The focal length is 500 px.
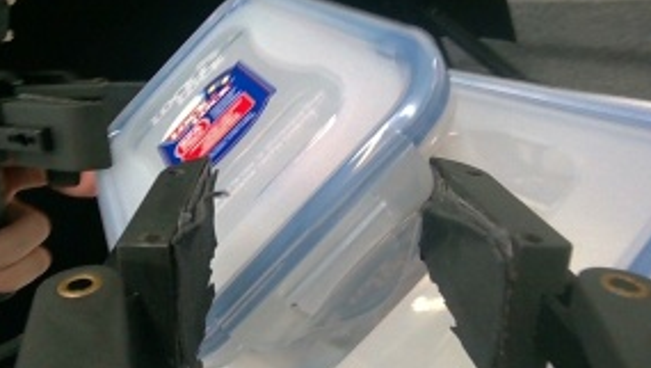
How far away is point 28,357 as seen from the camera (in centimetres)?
5.4

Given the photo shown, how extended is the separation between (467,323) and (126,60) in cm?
117.1

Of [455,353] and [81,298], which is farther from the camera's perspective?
[455,353]

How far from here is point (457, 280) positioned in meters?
0.096

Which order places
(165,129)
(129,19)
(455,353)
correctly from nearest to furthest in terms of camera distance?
(165,129)
(455,353)
(129,19)

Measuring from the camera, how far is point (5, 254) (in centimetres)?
22.3

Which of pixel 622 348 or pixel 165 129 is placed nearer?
pixel 622 348

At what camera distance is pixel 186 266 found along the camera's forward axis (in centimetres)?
8.0

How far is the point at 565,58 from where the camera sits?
4.857 feet

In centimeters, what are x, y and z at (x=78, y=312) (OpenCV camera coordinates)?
(-3.2, 1.7, 6.2)

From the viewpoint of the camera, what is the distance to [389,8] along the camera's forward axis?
1436 millimetres

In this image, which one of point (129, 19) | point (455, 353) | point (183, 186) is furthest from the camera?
point (129, 19)

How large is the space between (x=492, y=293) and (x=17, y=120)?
0.168 m

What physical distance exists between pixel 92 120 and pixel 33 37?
1.031 meters

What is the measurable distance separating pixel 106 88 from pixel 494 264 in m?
0.192

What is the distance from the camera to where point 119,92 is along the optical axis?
8.44 inches

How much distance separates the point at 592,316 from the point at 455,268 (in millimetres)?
31

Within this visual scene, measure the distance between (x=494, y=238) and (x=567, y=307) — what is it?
0.046 feet

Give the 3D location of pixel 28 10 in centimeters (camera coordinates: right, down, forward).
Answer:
(-62.0, -36.3, 96.6)

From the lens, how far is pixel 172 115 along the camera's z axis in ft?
0.660

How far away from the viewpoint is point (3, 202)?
8.73 inches

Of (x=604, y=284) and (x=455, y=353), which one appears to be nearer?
(x=604, y=284)

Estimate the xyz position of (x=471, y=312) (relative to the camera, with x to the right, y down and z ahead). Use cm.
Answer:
(2.5, 2.2, 9.0)
